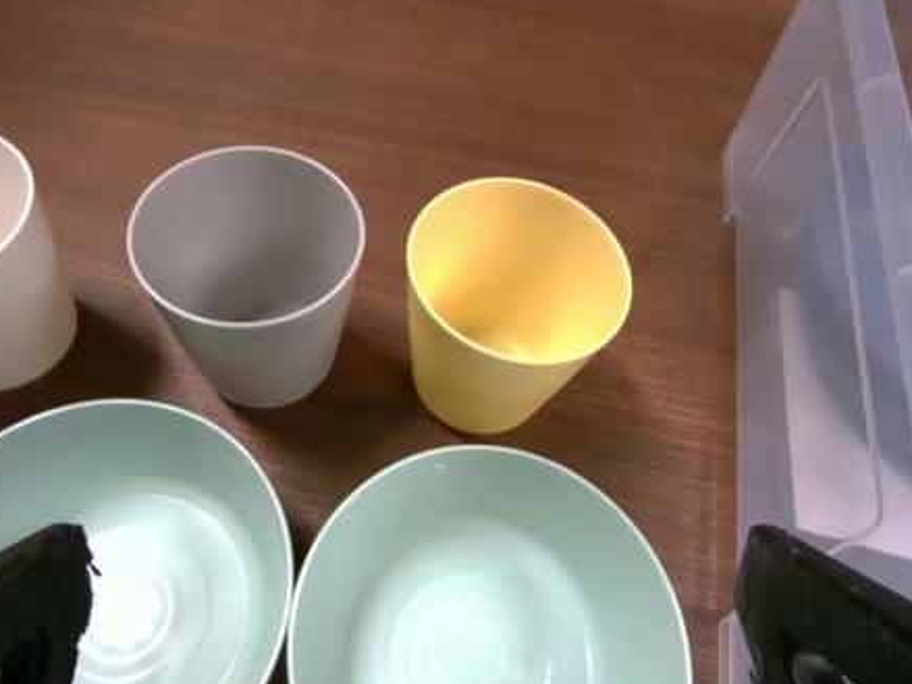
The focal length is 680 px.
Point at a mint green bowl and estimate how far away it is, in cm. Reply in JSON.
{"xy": [485, 587], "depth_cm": 24.9}
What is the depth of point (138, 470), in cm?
24.8
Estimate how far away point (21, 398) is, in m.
0.272
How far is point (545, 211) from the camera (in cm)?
25.0
